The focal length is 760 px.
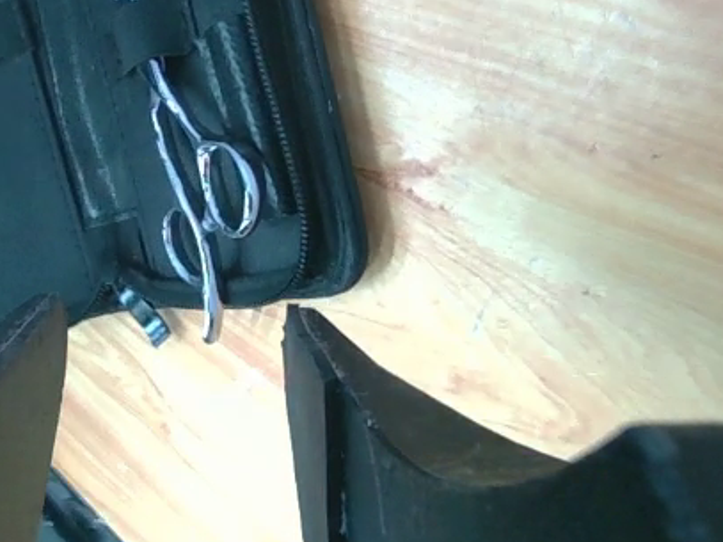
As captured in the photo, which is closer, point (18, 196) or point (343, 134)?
point (343, 134)

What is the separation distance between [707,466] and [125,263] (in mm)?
240

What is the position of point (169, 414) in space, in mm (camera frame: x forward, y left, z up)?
(276, 71, -53)

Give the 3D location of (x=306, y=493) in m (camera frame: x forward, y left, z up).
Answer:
(0.115, 0.009, -0.032)

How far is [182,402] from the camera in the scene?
27.0cm

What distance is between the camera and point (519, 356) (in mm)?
187

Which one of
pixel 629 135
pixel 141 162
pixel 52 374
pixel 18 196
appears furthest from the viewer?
pixel 18 196

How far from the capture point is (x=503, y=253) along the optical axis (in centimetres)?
18.3

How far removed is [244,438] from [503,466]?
0.19 meters

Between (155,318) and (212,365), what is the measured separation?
25 millimetres

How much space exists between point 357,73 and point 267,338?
0.09m

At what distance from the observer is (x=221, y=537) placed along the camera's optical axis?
274mm

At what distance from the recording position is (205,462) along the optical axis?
0.27 metres

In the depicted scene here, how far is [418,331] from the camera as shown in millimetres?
202

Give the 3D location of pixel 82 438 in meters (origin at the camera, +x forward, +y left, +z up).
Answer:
(0.319, 0.121, -0.073)

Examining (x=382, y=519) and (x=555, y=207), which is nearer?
(x=382, y=519)

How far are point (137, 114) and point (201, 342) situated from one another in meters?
0.08

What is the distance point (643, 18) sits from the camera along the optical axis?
6.05 inches

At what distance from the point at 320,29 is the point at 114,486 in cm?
21.4

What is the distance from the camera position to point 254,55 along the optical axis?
19.4 centimetres

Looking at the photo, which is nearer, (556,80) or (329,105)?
(556,80)

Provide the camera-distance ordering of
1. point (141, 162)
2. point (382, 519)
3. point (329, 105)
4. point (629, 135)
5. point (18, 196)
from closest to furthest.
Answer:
point (382, 519), point (629, 135), point (329, 105), point (141, 162), point (18, 196)

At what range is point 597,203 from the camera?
168mm
